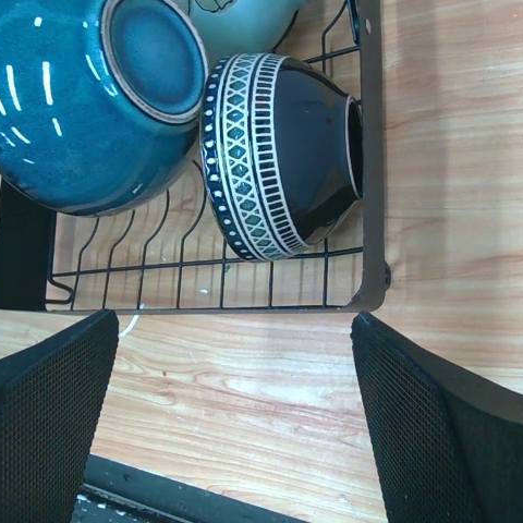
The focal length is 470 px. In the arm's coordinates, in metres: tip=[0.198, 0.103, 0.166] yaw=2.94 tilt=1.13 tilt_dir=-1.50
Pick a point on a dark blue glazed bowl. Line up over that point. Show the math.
Dark blue glazed bowl: pixel (90, 65)
Spot straight below the gripper: (368, 334)
Error right in the image ≈ -0.056 m
Error up in the image ≈ 0.098 m
Image right, in the arm's axes = (cos(yaw), sin(yaw)) = (cos(2.94), sin(2.94)) = (-0.980, 0.200)
Image up, in the arm's axes = (-sin(yaw), cos(yaw)) = (-0.200, -0.980)
Move = error right * image right + error up * image up = -0.056 * (-0.980, 0.200) + 0.098 * (-0.200, -0.980) = (0.035, -0.107) m
New position = tip + move = (0.198, 0.103) + (0.035, -0.107) = (0.233, -0.004) m
Length of the move = sqrt(0.035^2 + (-0.107)^2) = 0.113 m
Lined up before moving (within 0.02 m)? 0.113 >= 0.02, so no
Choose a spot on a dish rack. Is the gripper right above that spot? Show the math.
Dish rack: pixel (145, 260)
Spot straight below the gripper: (368, 334)
Error right in the image ≈ -0.178 m
Error up in the image ≈ 0.061 m
Image right, in the arm's axes = (cos(yaw), sin(yaw)) = (cos(2.94), sin(2.94)) = (-0.980, 0.200)
Image up, in the arm's axes = (-sin(yaw), cos(yaw)) = (-0.200, -0.980)
Move = error right * image right + error up * image up = -0.178 * (-0.980, 0.200) + 0.061 * (-0.200, -0.980) = (0.162, -0.095) m
New position = tip + move = (0.198, 0.103) + (0.162, -0.095) = (0.360, 0.008) m
Length of the move = sqrt(0.162^2 + (-0.095)^2) = 0.188 m
Lined up (within 0.02 m)? 0.188 >= 0.02, so no
